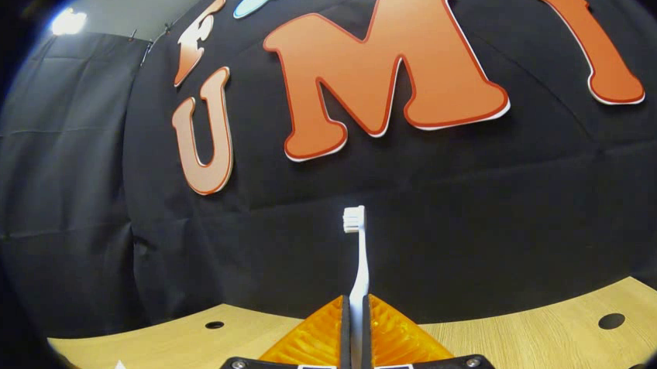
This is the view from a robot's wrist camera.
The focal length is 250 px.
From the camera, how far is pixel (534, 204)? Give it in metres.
The camera is separated from pixel (534, 204) by 0.258 metres.
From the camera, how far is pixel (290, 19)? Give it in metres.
The camera is separated from pixel (290, 19) by 0.374 metres.
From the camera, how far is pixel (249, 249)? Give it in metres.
The camera is separated from pixel (249, 249) by 0.534 metres.
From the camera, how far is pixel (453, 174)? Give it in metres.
The camera is separated from pixel (453, 174) by 0.311 metres.
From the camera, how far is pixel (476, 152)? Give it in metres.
The camera is separated from pixel (476, 152) by 0.289 metres.
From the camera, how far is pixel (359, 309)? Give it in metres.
The camera is separated from pixel (359, 309) by 0.126 metres.
